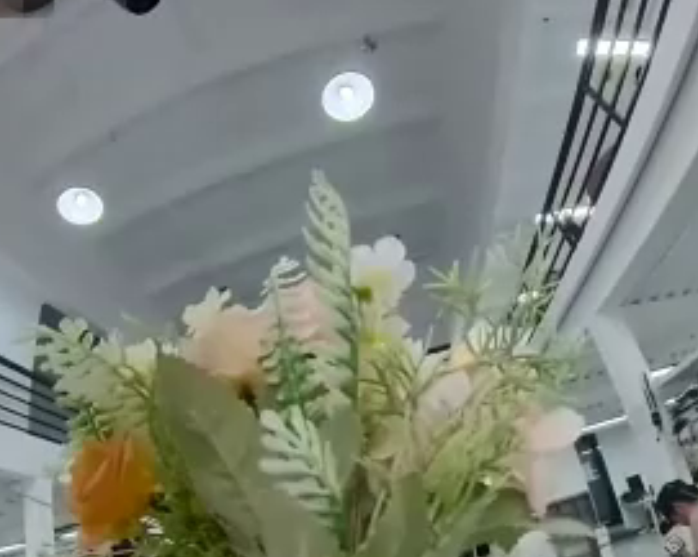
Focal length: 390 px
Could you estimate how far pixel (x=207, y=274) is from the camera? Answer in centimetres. 643 cm
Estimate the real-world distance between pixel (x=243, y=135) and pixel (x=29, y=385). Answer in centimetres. 390 cm
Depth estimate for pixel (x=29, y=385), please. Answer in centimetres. 371 cm
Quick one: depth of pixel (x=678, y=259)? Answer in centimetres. 288 cm
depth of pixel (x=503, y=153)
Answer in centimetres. 523 cm
